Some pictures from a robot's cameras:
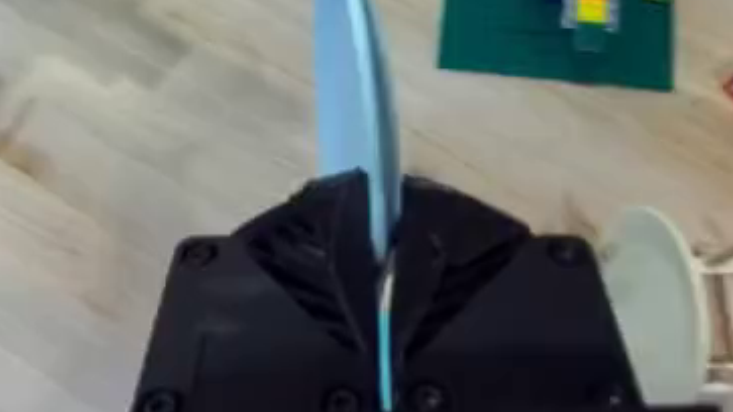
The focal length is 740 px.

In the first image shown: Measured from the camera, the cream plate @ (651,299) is 38.7 cm away.
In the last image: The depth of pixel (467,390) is 11.8 cm.
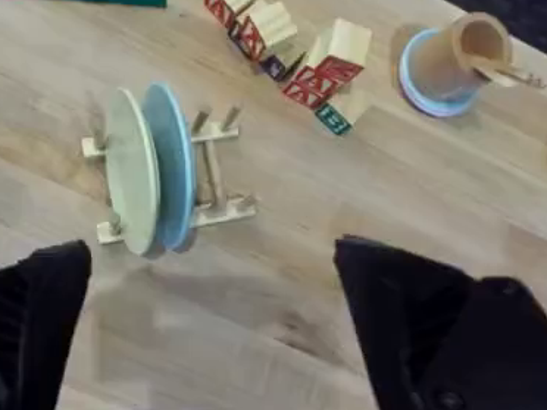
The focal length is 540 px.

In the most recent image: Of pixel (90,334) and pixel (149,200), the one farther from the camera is pixel (90,334).
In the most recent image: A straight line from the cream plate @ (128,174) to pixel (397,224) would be 25.0 cm long.
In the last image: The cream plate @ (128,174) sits 35.3 cm from the camera.
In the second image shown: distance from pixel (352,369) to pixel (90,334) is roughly 21.5 cm
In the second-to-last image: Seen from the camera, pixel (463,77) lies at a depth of 49.7 cm.
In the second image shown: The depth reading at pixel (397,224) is 49.0 cm.
